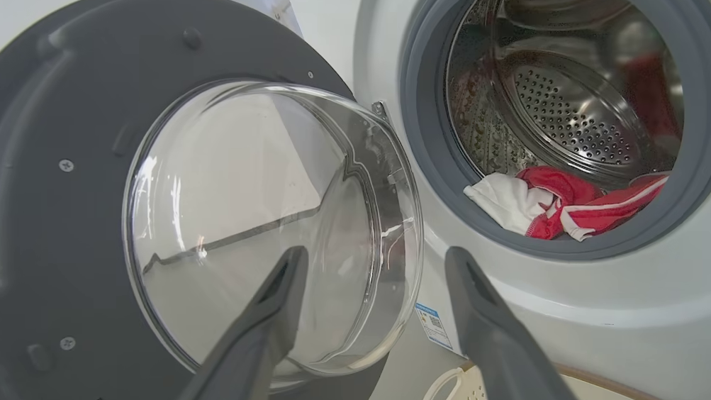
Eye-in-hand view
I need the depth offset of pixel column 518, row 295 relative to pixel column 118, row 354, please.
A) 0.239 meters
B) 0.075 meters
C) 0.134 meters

A)

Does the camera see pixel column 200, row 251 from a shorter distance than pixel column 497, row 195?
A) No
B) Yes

B)

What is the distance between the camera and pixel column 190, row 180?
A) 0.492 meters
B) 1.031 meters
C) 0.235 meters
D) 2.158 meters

C)

